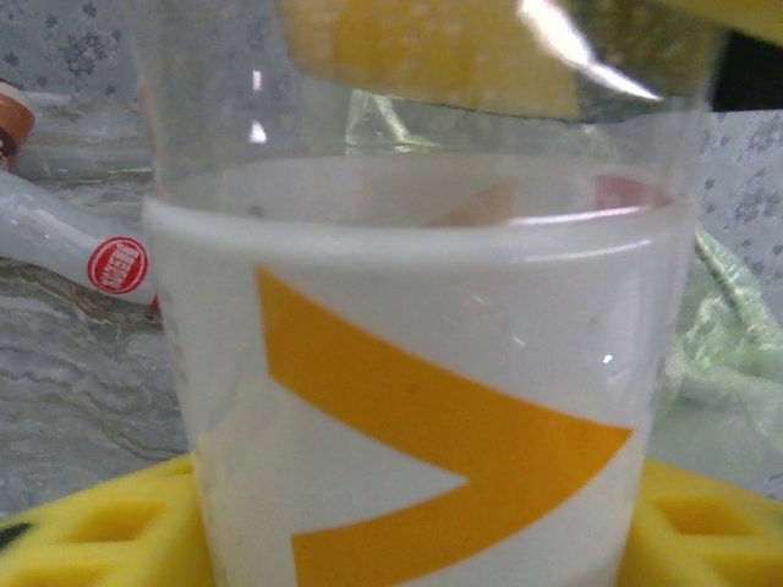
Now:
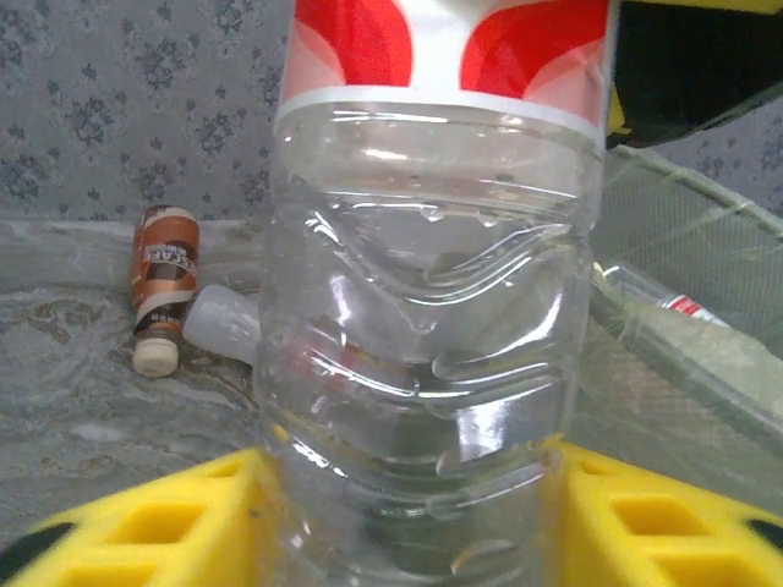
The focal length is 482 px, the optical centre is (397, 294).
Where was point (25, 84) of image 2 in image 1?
out of view
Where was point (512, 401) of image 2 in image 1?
moved
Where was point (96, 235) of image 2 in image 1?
out of view
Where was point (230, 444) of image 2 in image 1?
[56, 357]
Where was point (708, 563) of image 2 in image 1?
on the gripper
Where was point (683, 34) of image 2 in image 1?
out of view
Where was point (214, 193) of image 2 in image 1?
[21, 54]
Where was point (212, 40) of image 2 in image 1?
out of view
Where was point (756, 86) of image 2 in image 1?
moved
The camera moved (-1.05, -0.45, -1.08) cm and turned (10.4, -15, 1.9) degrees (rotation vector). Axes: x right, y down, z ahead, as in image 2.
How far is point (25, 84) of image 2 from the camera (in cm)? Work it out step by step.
Match in image 1: out of view, so can't triangulate
Depth ≈ 41.3 cm
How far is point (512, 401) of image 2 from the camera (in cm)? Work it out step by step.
Match in image 1: it moved, so can't triangulate
Depth ≈ 7.4 cm
